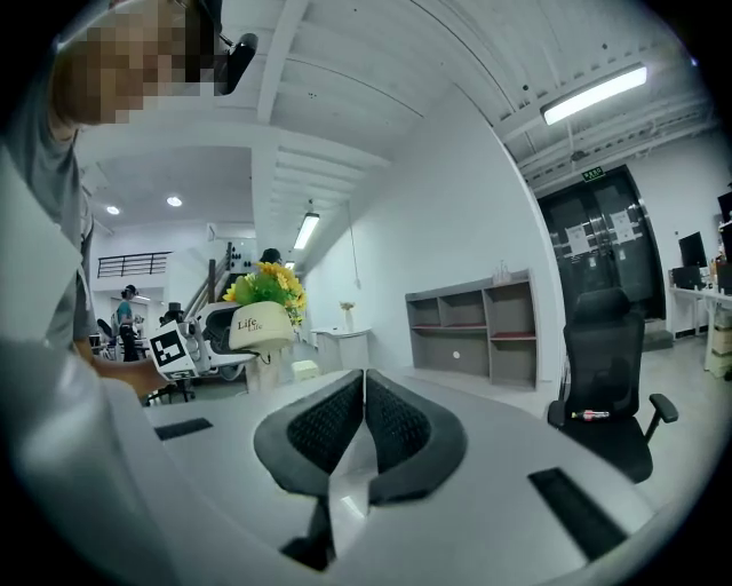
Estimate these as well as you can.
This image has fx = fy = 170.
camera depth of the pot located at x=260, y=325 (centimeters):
29
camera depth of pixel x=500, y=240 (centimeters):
63
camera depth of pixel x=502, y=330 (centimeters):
63
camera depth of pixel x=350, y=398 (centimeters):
9
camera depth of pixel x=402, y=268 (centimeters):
111
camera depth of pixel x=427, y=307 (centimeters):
96
